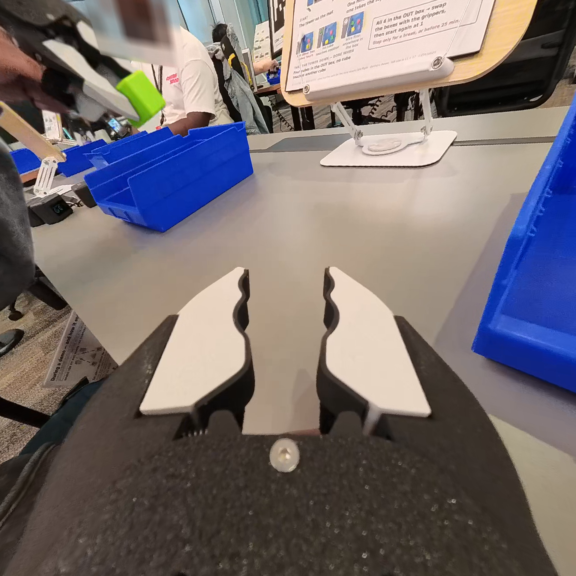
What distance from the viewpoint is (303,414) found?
169 millimetres

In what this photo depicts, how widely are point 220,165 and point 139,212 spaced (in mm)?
192

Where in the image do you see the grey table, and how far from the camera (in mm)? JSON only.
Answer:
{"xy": [311, 218], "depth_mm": 362}

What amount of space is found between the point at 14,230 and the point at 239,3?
6.742 m

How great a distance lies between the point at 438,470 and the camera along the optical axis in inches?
1.86

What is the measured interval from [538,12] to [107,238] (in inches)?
78.06

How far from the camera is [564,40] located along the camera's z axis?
1099 millimetres

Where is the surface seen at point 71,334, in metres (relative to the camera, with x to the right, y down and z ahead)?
(-0.543, 0.116, 0.608)

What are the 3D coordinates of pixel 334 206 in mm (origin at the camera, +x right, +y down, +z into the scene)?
(71, -126, 373)

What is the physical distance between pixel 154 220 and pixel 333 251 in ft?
1.074

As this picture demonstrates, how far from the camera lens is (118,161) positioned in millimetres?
520

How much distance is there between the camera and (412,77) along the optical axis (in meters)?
0.316

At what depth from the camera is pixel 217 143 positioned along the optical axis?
0.472 metres

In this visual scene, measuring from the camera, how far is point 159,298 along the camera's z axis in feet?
1.002

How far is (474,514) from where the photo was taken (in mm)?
42

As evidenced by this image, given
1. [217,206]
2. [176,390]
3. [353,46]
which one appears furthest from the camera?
[217,206]

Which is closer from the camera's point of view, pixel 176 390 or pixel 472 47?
pixel 176 390
